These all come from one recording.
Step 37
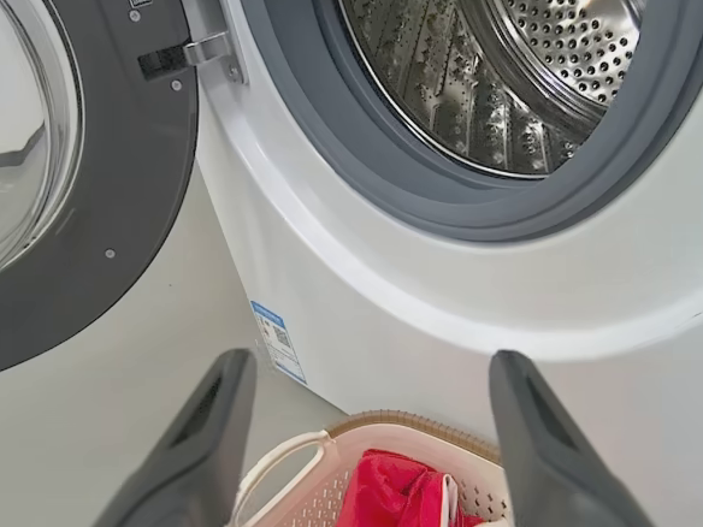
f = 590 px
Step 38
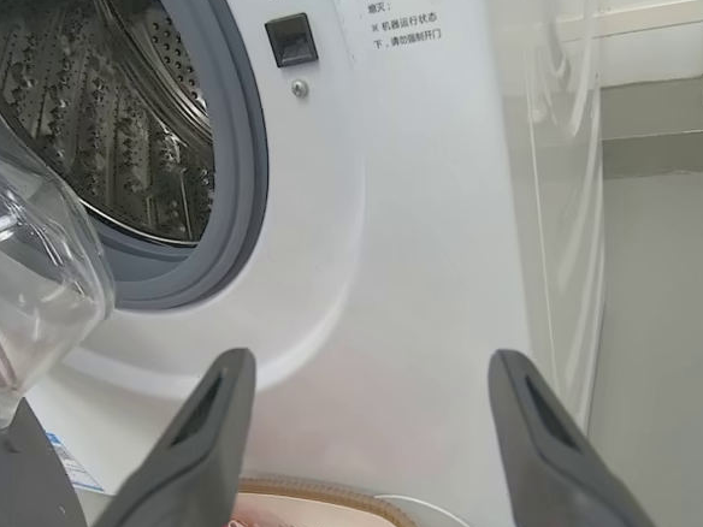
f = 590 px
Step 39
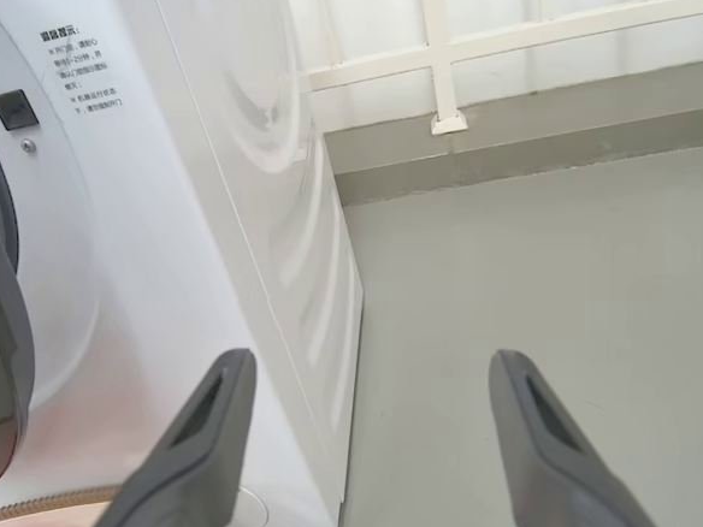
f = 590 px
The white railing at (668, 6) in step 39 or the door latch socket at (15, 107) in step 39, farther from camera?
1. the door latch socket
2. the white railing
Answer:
2
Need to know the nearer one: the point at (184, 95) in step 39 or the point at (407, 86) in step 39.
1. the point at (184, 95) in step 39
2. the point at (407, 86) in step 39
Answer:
1
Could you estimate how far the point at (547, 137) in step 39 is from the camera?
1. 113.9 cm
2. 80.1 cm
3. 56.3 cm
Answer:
1
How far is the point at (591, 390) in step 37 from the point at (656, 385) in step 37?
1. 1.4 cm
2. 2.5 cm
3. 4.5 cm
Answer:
3
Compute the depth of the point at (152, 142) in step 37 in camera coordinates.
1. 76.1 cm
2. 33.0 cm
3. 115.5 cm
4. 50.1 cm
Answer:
4
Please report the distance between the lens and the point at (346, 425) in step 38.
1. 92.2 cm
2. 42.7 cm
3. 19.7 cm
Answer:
2
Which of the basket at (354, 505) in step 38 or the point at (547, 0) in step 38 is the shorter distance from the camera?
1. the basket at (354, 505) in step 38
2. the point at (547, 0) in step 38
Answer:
2
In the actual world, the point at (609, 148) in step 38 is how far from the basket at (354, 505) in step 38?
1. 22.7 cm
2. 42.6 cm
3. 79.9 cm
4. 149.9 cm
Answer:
3
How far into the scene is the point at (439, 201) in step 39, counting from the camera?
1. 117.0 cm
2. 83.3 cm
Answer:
1
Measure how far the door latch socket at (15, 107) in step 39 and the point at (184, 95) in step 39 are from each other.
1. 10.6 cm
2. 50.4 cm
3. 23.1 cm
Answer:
1
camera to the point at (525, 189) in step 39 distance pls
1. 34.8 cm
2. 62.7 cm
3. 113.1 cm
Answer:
3
